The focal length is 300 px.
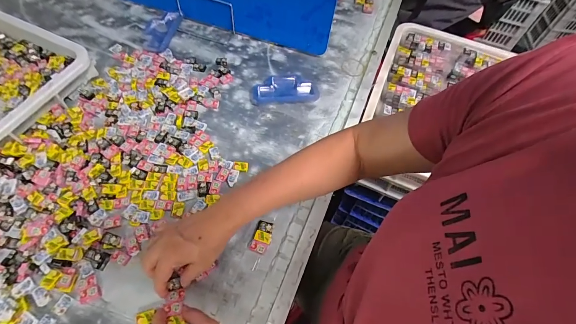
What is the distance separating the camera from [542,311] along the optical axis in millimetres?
174

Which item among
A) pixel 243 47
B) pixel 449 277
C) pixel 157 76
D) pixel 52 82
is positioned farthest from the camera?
pixel 243 47

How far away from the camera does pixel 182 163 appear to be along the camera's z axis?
21.60 inches

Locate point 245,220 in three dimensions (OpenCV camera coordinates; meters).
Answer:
(-0.059, 0.081, 0.422)

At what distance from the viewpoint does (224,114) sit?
621mm

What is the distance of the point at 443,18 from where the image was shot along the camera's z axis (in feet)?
3.113

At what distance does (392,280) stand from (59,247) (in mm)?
472

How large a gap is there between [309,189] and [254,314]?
0.198m

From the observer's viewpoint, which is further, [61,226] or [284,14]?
[284,14]

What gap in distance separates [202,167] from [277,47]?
0.363 m

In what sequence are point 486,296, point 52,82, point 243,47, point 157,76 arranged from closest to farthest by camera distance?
point 486,296, point 52,82, point 157,76, point 243,47

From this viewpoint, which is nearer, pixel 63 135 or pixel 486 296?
pixel 486 296

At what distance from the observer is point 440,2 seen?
92.6 centimetres

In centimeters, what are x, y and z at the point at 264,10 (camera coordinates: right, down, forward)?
(-5.3, -33.4, 66.7)

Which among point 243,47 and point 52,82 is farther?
point 243,47

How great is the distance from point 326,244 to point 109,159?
16.77 inches

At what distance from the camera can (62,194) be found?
497 mm

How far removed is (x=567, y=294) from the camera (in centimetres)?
16.6

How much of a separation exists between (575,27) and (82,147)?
2337 millimetres

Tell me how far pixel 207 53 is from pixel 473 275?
0.677m

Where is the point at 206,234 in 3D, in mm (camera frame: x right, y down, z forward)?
(-109, 98, 405)

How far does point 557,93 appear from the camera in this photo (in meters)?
0.209

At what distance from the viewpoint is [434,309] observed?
23.0 cm
